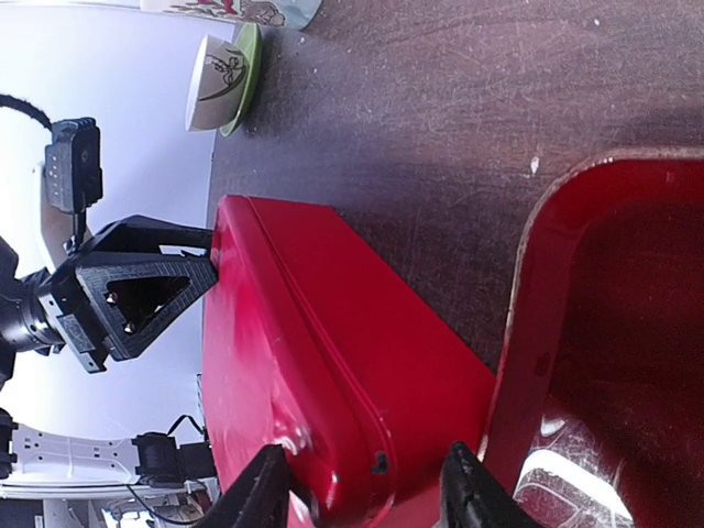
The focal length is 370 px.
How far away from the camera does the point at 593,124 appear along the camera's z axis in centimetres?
9.0

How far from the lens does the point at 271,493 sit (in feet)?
0.249

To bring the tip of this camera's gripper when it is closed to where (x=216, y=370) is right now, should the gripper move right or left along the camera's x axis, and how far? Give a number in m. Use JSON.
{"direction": "left", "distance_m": 0.081}

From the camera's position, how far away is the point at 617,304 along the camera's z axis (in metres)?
0.084

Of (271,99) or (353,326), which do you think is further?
(271,99)

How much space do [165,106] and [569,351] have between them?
69.1cm

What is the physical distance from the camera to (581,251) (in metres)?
0.091

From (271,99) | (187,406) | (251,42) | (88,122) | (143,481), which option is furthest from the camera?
(187,406)

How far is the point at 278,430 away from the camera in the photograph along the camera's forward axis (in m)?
0.098

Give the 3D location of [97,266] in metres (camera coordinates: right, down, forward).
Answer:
(-0.140, 0.003, 0.167)

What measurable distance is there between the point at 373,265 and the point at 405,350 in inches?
2.25

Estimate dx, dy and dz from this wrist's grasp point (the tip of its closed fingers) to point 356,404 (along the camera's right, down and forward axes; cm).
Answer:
(-0.2, -1.7, 0.1)

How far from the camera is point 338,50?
22.3 centimetres

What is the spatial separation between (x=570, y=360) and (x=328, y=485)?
7.5cm

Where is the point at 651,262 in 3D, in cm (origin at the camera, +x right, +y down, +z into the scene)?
(7.6, 0.0, 7.5)

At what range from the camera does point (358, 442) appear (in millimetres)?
83

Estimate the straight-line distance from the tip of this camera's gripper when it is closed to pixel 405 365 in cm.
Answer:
3.3

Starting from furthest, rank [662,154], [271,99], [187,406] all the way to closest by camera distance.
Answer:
[187,406], [271,99], [662,154]

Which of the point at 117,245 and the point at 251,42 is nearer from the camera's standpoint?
the point at 117,245

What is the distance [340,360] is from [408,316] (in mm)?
41

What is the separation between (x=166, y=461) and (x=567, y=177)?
2.005 ft

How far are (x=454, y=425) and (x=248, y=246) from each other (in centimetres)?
10.5

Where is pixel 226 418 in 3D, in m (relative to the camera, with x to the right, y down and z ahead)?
(-0.065, 0.078, 0.167)

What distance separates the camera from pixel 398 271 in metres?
0.169

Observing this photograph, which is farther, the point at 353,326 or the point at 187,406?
the point at 187,406

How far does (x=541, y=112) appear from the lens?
0.106 metres

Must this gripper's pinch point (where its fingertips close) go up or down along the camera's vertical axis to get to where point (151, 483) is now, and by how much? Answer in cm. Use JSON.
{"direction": "down", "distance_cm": 27.7}
